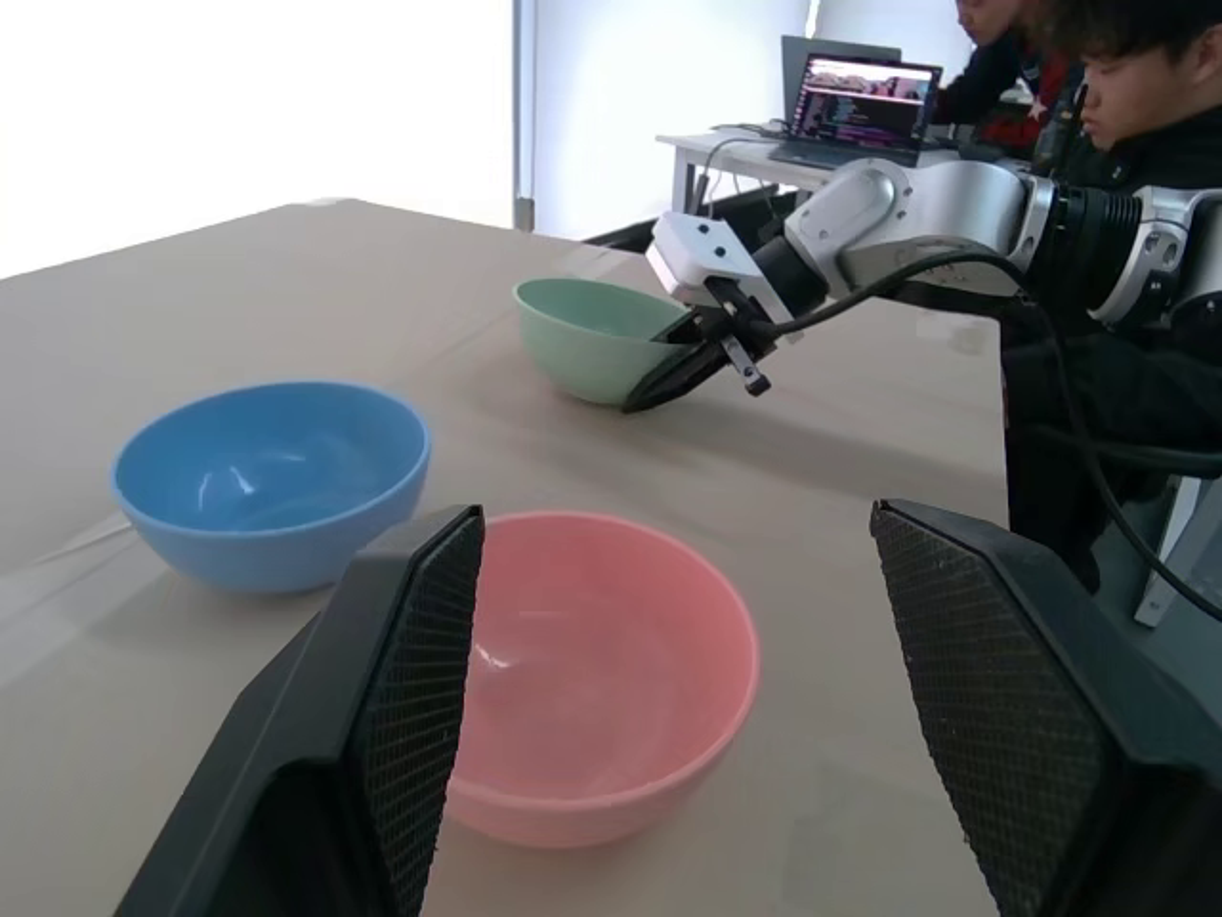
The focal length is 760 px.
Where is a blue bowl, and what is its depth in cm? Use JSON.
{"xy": [256, 488], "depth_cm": 38.6}
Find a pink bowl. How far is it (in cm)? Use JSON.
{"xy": [613, 677], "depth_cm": 29.3}
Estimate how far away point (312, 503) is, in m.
0.38
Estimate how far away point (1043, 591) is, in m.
0.07
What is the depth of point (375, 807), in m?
0.06
